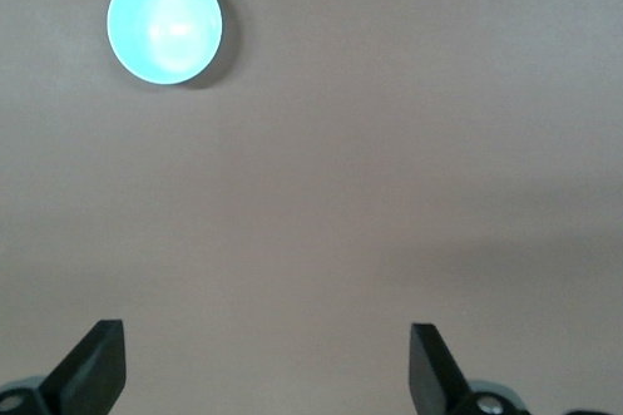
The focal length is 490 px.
In the gripper's camera frame, the direction toward the blue bowl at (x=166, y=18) is up.
Relative to the end effector, the blue bowl falls on the left.
Ignoring sideways offset, the blue bowl is ahead of the fingertips along the tool axis by 39.4cm.
